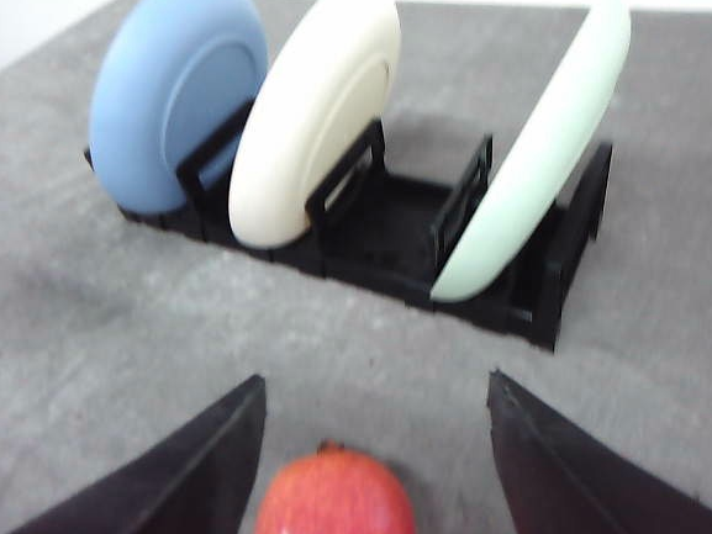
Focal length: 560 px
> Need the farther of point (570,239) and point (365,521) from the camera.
Point (570,239)
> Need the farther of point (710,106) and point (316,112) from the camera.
Point (710,106)
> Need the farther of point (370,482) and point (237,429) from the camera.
Point (370,482)
